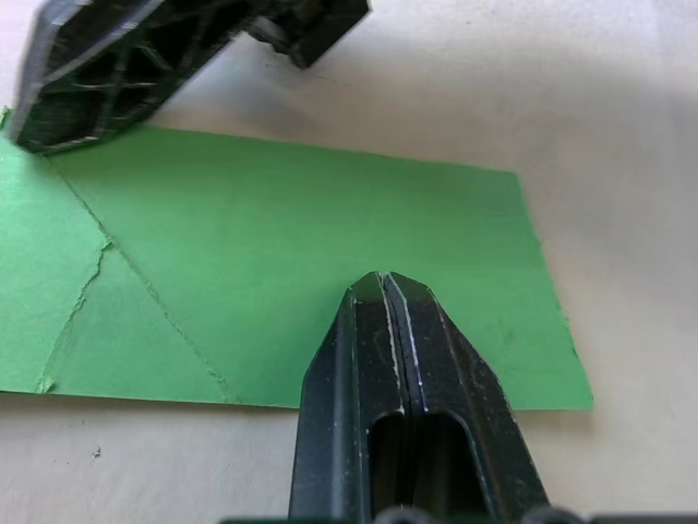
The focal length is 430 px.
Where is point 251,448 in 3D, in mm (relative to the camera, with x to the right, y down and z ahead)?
(-19, 37, 84)

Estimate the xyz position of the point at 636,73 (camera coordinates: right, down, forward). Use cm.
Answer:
(12.2, -8.0, 18.1)

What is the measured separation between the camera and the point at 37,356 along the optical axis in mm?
82

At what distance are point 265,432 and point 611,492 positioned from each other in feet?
0.249

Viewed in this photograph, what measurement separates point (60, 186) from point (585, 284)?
13.5 cm

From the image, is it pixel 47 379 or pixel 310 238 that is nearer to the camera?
pixel 47 379

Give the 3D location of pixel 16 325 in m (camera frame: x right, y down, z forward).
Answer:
(-0.067, 0.013, 0.085)

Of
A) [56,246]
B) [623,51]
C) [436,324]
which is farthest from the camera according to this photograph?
[623,51]

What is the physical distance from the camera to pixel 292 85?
0.424 ft

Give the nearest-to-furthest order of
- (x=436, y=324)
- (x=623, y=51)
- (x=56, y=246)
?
1. (x=436, y=324)
2. (x=56, y=246)
3. (x=623, y=51)

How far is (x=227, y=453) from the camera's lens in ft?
0.271

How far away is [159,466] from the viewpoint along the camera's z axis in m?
0.080

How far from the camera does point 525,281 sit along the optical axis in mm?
112

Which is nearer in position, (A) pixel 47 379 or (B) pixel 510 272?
(A) pixel 47 379

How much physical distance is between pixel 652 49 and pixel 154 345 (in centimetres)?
23.2

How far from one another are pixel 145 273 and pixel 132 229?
0.011 metres

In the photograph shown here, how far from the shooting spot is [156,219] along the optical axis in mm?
99

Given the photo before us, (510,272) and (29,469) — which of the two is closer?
(29,469)

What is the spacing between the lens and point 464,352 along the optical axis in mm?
70

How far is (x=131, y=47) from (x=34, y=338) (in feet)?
0.206

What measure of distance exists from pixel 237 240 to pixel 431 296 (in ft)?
0.160

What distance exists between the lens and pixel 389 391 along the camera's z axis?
0.061 metres

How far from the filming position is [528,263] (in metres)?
0.115
